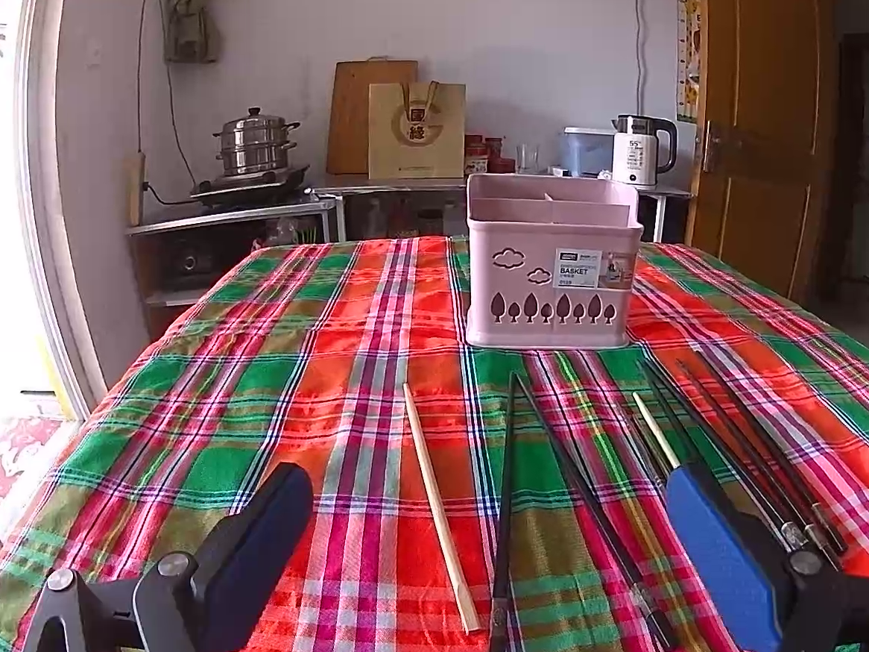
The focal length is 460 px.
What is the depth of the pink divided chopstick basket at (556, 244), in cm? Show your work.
Physical size ≈ 13.7 cm
Edge pixels: (470, 261), (634, 262)
Apparent size = √((634 - 470)² + (262 - 261)²) = 164 px
Distance from the camera = focal length × physical size / apparent size = 460 × 13.7 / 164 = 38.4 cm
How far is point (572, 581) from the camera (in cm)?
18.8
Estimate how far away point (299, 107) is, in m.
1.464
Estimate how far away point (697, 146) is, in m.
1.324
